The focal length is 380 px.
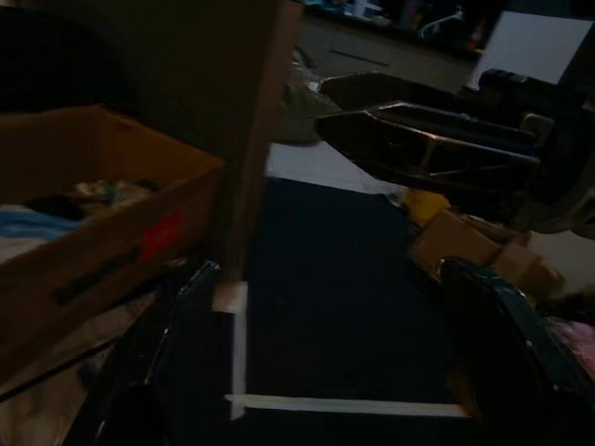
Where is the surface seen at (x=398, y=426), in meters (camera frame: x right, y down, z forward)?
(0.236, 0.509, 0.923)

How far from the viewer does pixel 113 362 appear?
0.07 meters

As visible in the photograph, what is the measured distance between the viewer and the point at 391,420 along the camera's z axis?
93.1 cm

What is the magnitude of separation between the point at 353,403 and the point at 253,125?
727mm

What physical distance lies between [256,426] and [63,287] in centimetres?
56.4

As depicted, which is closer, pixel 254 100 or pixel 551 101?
pixel 551 101

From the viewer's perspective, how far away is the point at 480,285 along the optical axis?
3.55 inches

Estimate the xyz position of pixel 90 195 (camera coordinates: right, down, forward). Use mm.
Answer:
(-405, -43, 724)

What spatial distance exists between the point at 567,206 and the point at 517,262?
1245 millimetres

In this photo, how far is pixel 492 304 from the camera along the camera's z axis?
84 mm

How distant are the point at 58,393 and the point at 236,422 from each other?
0.38 metres

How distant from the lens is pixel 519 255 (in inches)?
47.81

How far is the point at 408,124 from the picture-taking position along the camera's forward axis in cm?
11.2

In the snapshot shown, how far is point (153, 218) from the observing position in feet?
1.86

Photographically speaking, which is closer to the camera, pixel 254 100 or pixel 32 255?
pixel 32 255

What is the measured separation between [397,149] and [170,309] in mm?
77

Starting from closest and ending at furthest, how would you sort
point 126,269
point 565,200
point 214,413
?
point 565,200
point 126,269
point 214,413

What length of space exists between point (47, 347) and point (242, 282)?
2.334 feet

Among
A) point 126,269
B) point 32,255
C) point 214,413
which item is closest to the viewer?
point 32,255

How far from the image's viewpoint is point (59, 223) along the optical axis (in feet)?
1.68

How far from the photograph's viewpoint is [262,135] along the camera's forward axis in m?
0.92

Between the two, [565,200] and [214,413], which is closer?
[565,200]

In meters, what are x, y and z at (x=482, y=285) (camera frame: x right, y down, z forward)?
(0.043, 0.016, 0.090)
